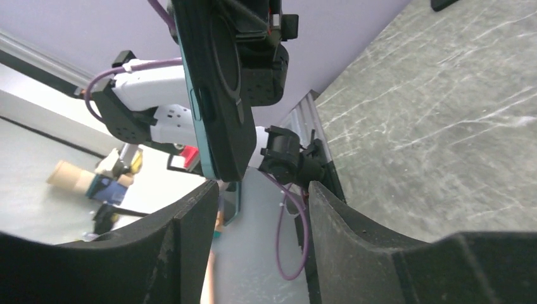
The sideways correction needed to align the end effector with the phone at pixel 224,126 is 21 millimetres to the left.
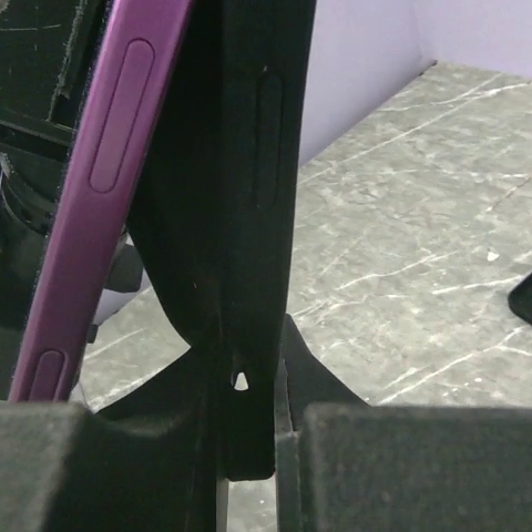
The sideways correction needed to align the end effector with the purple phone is 9 millimetres to the left.
